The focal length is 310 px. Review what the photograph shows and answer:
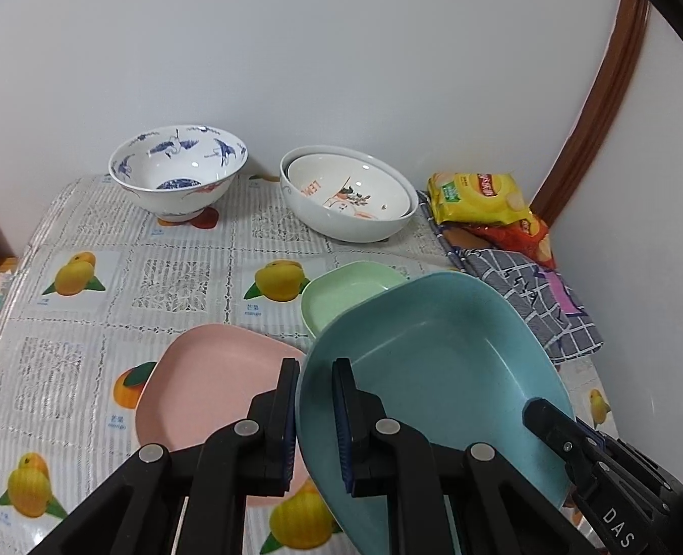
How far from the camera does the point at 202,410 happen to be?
0.719 feet

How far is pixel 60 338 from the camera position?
207mm

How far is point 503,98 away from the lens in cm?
45.2

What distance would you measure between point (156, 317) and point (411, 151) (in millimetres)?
476

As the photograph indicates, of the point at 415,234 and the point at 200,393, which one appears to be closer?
the point at 200,393

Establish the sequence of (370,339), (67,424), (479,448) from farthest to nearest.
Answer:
(67,424) → (370,339) → (479,448)

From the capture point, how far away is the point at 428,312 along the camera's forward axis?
15.9 centimetres

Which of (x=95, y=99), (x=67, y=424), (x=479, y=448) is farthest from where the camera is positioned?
(x=95, y=99)

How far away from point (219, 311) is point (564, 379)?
0.491 meters

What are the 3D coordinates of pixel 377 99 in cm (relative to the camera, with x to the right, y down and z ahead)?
(6.1, -28.0, 43.0)

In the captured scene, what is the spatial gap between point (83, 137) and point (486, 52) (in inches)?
26.57

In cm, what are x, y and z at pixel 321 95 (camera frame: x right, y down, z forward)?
(-2.5, -27.4, 40.9)

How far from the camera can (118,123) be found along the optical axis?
1.114ft

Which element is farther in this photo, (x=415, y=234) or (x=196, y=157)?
(x=415, y=234)

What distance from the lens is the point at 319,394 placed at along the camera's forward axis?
11.9 cm

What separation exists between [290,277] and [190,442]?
201 millimetres

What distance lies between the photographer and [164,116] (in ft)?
1.190

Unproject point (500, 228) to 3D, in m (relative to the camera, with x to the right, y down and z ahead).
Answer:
(0.287, -0.089, 0.505)

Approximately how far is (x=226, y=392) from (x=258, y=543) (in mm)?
132

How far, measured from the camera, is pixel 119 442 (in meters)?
0.177

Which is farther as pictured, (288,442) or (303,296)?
(303,296)

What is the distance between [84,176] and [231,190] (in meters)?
0.272

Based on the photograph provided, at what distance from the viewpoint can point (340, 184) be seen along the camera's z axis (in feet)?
1.586
